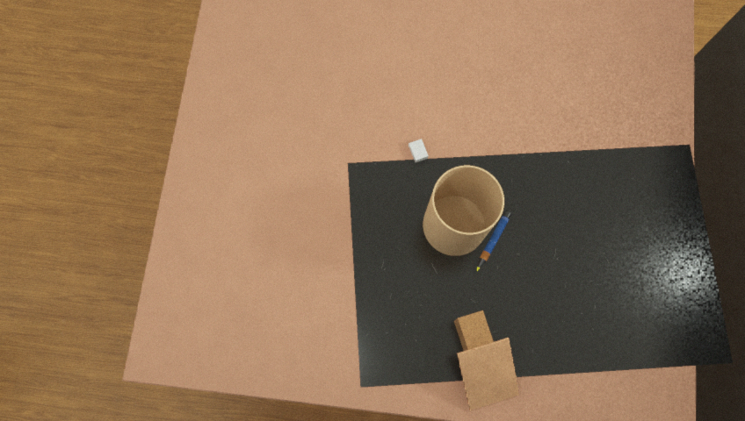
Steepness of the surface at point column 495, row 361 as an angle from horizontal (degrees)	34
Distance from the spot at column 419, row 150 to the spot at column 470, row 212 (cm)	14.1
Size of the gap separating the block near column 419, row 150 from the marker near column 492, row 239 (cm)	16.4
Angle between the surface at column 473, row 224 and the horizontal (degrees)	0
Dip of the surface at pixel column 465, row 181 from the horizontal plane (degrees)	90
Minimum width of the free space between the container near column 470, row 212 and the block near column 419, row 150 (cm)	7.5
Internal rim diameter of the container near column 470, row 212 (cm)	10.3
